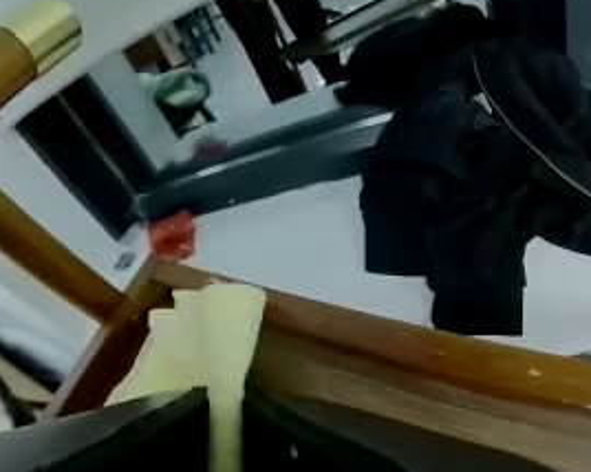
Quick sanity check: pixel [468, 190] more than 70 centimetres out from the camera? No
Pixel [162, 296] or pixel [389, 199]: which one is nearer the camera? pixel [162, 296]
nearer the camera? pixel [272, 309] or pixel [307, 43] pixel [272, 309]
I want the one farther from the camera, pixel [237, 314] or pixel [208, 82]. pixel [208, 82]
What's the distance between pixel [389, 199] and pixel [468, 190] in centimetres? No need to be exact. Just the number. 11
